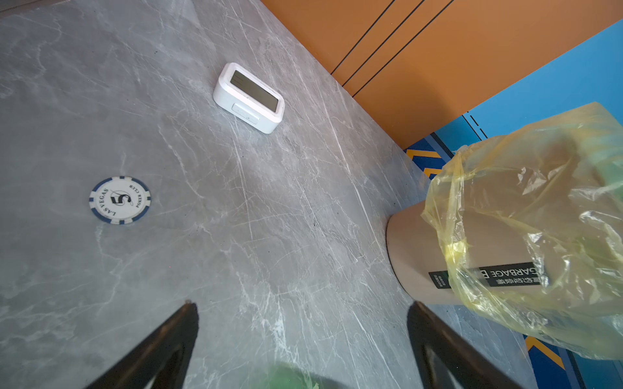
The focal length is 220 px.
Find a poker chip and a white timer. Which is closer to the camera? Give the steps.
Poker chip: pixel (120, 199), depth ~ 18.4 cm
White timer: pixel (243, 95), depth ~ 27.0 cm
Depths: 18.4 < 27.0
Answer: poker chip
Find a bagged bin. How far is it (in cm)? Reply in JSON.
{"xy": [535, 182], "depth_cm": 21.6}
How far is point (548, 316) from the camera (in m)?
0.204
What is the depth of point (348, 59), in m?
0.479
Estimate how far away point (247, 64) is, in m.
0.343
